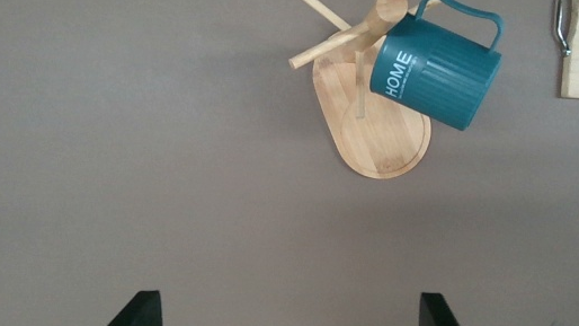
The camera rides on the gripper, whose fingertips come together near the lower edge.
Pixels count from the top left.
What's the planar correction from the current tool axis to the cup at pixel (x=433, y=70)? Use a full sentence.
It's 107 mm to the right and 114 mm up in the gripper's frame.

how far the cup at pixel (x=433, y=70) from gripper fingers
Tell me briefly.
It measures 266 mm.

